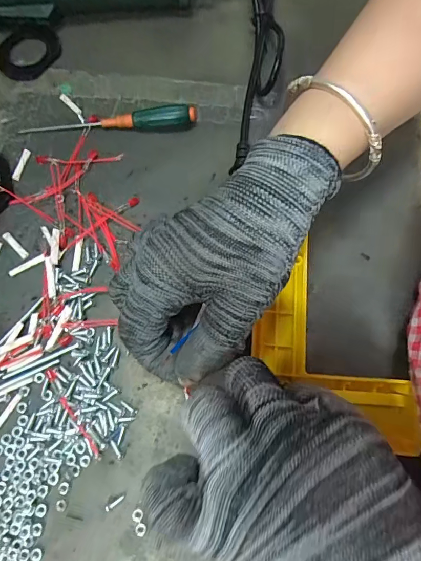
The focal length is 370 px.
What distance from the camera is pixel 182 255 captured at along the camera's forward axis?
171 mm

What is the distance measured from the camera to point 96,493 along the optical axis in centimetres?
23.8

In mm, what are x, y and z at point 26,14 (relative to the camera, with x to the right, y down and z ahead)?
(-164, -238, 330)

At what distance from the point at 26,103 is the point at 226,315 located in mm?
278

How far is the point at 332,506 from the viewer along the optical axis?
5.11 inches

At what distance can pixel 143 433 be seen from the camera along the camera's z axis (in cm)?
24.6

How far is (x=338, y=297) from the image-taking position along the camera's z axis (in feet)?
0.915

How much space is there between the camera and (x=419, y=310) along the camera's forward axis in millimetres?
209

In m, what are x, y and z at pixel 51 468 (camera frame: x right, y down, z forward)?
(-0.103, 0.122, 0.240)

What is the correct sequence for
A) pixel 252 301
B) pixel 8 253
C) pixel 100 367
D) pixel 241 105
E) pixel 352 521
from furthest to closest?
pixel 241 105 → pixel 8 253 → pixel 100 367 → pixel 252 301 → pixel 352 521

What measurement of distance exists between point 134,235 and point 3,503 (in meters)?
0.190

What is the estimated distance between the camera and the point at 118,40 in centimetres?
35.7

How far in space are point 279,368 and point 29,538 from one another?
0.616 ft

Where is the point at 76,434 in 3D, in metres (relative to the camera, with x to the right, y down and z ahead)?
(-0.088, 0.102, 0.243)

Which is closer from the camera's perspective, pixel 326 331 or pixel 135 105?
pixel 326 331

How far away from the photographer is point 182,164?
0.985 feet

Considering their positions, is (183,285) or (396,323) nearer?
(183,285)

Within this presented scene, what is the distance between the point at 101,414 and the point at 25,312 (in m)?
0.095

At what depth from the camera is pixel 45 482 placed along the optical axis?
23.8 cm

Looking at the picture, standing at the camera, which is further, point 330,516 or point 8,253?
point 8,253

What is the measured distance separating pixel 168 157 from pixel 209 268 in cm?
16.3

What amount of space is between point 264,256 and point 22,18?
337mm

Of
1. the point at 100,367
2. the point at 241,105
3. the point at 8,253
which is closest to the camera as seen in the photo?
the point at 100,367
